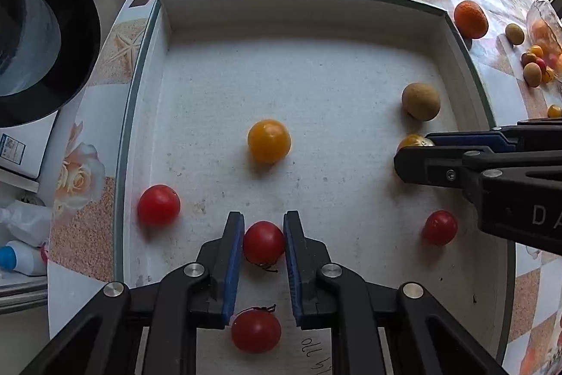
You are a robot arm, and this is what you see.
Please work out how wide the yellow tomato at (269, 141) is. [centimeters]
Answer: 2.1 centimeters
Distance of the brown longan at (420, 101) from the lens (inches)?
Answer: 5.3 inches
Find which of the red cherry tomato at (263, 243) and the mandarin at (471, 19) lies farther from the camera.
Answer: the mandarin
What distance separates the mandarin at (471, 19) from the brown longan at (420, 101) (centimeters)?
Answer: 13.5 centimeters
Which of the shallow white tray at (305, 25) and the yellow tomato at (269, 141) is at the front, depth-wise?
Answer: the yellow tomato
